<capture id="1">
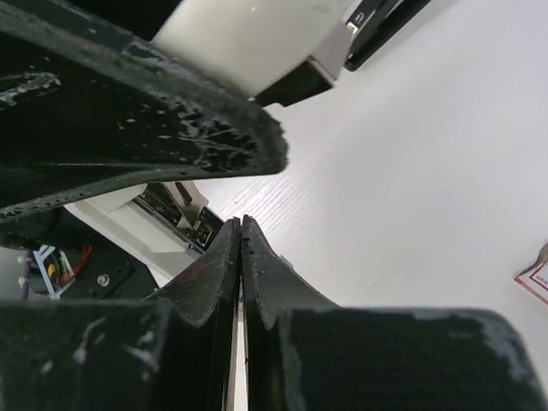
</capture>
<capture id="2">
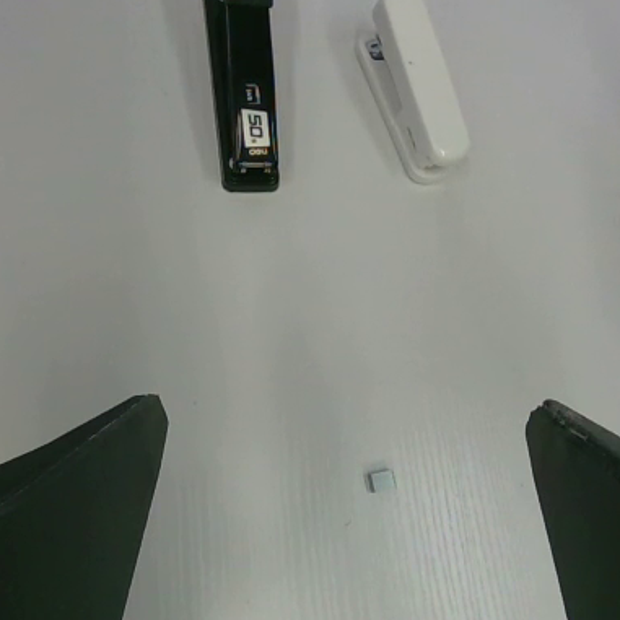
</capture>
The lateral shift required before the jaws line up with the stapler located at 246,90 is 5 centimetres left.
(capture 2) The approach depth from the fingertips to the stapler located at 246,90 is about 23 centimetres.
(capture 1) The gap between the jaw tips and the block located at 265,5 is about 11 centimetres.
